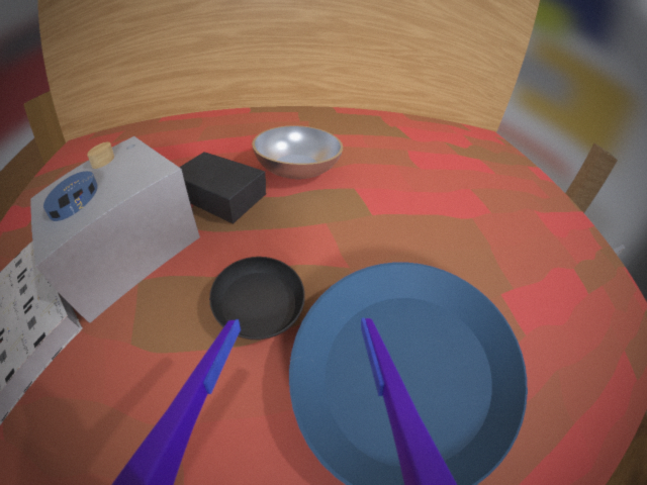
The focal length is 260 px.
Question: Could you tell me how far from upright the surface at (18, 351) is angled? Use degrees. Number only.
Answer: 90

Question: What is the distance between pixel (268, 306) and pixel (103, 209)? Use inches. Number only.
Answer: 5.8

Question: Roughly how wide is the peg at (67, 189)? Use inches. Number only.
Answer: 2.1

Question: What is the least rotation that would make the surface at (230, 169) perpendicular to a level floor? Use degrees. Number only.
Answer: 90

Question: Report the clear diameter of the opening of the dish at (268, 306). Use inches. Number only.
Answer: 2.7

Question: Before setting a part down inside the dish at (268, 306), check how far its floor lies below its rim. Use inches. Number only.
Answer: 0.5

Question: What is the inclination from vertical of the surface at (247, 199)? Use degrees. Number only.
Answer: 0

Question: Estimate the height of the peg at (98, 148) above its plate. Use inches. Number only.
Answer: 0.6

